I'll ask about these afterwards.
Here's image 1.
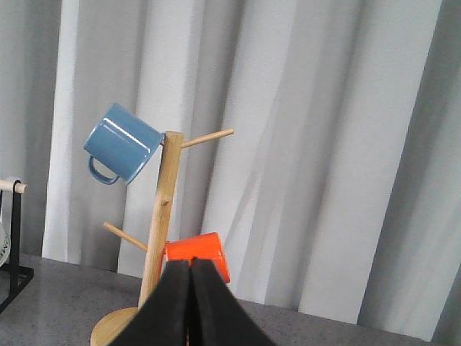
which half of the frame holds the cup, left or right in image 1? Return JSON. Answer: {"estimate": "left"}
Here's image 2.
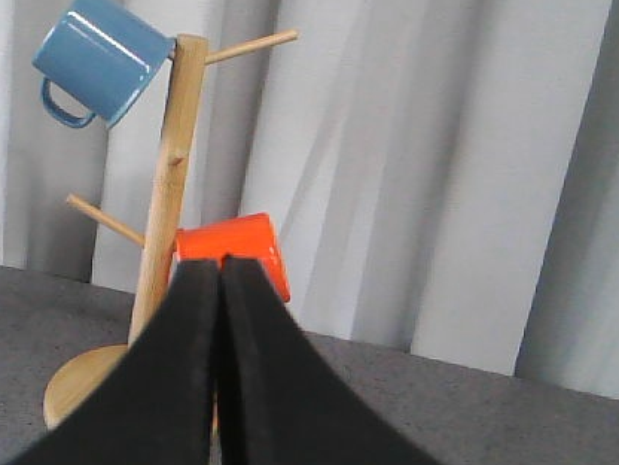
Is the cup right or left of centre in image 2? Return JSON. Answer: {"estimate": "left"}
